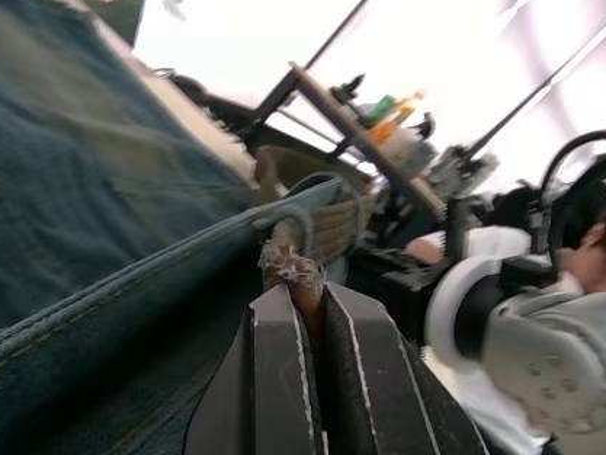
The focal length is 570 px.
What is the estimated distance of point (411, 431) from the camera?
62 millimetres

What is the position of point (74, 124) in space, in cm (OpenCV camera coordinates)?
(-14.2, -6.4, 35.0)

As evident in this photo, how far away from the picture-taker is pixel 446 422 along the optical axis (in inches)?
2.54

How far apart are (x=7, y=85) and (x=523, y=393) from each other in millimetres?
323

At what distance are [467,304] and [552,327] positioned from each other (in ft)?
0.15

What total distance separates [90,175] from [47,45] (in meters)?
0.18

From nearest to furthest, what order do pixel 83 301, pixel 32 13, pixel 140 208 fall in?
pixel 83 301 → pixel 140 208 → pixel 32 13

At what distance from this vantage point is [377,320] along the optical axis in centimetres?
8.0

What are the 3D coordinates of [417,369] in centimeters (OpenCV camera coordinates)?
(1.4, 1.8, 7.2)

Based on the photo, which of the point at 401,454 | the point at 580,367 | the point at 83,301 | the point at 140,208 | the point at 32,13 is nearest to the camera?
the point at 401,454

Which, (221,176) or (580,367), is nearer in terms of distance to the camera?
(580,367)

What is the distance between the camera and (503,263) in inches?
12.65

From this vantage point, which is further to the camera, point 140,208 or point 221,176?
point 221,176

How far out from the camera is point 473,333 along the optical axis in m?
0.30

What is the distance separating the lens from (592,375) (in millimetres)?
252

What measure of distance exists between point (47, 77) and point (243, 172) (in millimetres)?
209

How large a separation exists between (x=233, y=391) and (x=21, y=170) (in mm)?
223

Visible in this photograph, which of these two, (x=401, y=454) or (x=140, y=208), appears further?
(x=140, y=208)

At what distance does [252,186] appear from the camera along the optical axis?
20.21 inches

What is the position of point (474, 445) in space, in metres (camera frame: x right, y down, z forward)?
(0.019, 0.024, 0.063)

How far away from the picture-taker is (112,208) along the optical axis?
30.1 cm

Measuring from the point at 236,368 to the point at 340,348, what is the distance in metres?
0.01

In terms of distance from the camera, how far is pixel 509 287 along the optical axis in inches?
12.33
